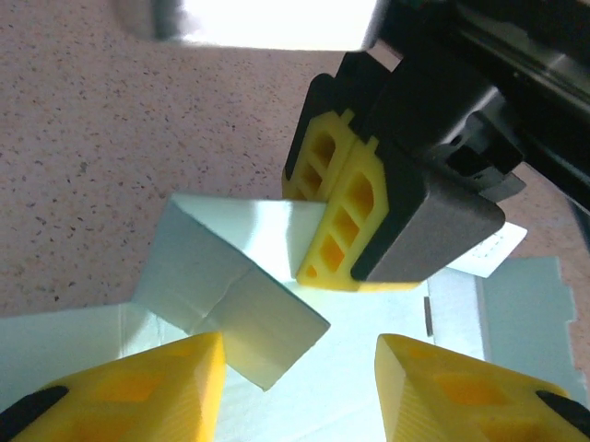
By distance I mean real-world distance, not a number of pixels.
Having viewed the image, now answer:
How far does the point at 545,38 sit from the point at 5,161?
0.23m

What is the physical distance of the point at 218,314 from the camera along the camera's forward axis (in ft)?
0.29

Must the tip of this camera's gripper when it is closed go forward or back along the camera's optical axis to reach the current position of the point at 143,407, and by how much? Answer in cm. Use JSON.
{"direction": "back", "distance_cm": 3.5}

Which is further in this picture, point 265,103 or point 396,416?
point 265,103

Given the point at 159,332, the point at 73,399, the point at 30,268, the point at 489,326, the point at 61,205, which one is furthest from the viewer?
the point at 489,326

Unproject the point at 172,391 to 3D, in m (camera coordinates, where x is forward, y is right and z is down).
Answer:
(0.063, -0.021, 0.030)

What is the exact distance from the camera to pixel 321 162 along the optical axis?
109mm

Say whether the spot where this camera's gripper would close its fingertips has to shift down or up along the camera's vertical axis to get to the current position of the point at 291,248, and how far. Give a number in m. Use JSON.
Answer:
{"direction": "up", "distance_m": 0.025}

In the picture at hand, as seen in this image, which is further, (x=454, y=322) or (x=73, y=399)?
(x=454, y=322)

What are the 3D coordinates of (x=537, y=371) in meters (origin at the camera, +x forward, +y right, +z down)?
(0.184, 0.126, 0.078)

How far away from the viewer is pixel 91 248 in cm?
17.4

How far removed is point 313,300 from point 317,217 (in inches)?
1.78

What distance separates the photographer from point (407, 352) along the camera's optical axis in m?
0.08

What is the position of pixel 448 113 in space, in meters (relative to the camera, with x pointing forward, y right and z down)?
(0.073, 0.031, -0.022)

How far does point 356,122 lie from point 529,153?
0.04 meters

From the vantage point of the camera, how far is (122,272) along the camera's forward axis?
17.4cm

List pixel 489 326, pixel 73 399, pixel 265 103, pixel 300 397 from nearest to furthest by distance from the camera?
pixel 73 399 < pixel 300 397 < pixel 489 326 < pixel 265 103

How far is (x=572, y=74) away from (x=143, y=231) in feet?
0.60

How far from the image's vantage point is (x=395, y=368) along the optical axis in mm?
76

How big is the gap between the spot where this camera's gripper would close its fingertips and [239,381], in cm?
3.8

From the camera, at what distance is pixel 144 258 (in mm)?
181

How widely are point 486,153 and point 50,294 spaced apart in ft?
0.58

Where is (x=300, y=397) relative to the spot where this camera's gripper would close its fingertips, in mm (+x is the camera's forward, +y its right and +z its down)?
(39, 1, 31)

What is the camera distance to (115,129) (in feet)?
0.72

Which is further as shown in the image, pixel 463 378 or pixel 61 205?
pixel 61 205

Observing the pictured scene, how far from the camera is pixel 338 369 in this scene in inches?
5.66

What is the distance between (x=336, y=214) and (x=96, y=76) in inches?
8.56
